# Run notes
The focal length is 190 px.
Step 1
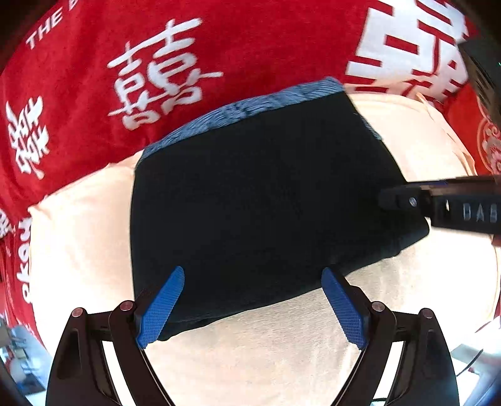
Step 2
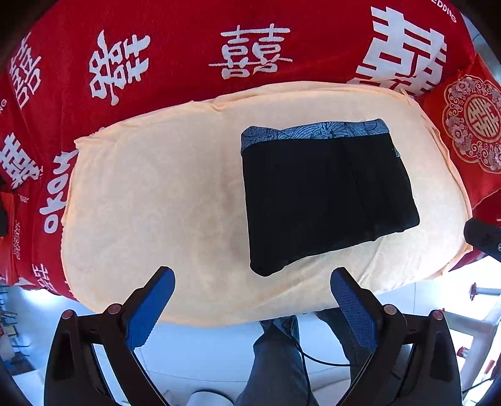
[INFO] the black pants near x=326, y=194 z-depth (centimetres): 25
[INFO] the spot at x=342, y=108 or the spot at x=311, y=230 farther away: spot at x=342, y=108
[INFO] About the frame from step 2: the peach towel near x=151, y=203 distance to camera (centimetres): 34
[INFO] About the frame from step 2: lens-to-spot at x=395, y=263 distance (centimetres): 29
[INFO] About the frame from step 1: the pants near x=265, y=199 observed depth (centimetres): 15
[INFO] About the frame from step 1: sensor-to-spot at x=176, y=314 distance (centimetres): 12
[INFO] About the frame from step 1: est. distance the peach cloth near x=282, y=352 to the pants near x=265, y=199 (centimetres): 16
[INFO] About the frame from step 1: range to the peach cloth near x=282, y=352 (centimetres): 16
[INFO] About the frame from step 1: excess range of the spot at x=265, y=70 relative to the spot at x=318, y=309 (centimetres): 3
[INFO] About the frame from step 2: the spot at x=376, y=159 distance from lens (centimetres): 25
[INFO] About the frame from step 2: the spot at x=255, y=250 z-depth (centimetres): 25
